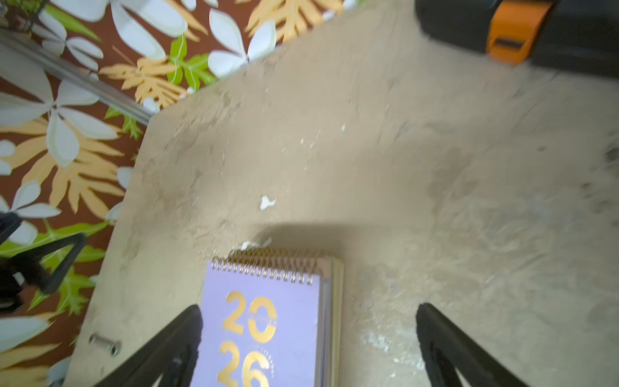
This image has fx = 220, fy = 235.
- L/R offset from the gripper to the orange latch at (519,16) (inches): 7.3 right
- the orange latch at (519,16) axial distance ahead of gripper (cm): 17.5
